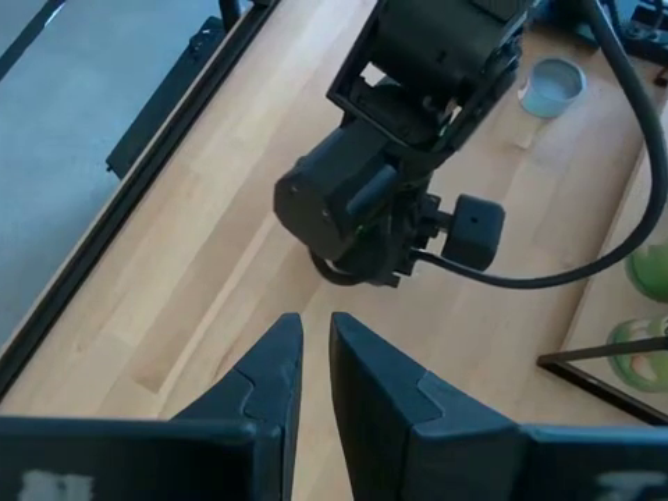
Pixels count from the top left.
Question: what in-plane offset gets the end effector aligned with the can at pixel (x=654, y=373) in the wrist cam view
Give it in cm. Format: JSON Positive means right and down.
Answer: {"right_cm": 31.3, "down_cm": 16.8}

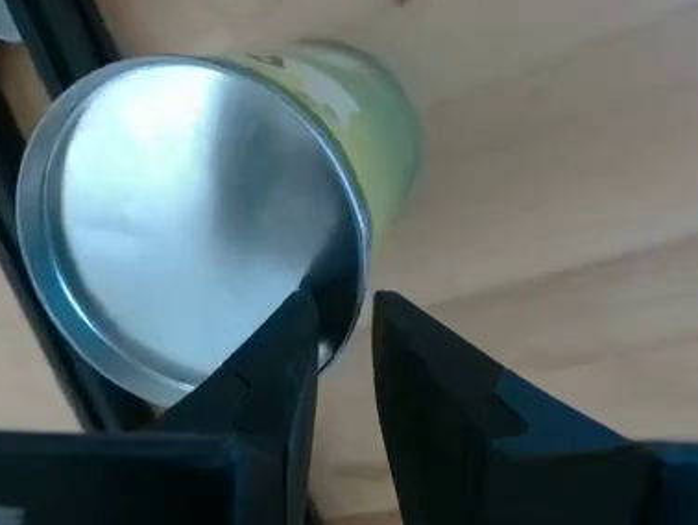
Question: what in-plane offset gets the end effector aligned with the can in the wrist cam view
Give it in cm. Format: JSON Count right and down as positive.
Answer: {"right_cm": -2.3, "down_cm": -2.5}

